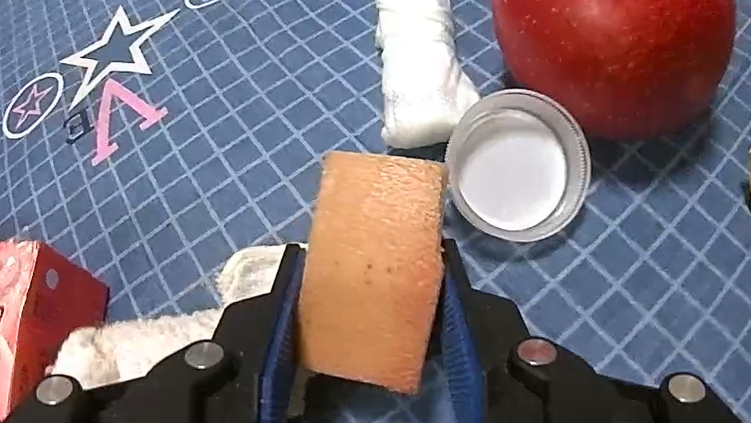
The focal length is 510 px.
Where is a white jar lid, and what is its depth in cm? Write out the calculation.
Pixel: (516, 164)
Edge pixels: (496, 239), (540, 95)
Size in pixels = √((540 − 496)² + (239 − 95)²) = 151 px
True size ≈ 4.1 cm
Distance from the camera = focal length × true size ÷ size in pixels = 510 × 4.1 ÷ 151 = 13.8 cm
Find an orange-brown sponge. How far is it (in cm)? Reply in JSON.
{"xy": [374, 262], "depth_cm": 10.0}
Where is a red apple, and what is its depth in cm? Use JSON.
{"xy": [614, 16], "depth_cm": 11.0}
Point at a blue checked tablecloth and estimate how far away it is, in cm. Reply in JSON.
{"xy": [221, 90], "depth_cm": 18.3}
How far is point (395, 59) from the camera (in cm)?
15.8
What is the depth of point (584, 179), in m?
0.130
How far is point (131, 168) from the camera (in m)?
0.168
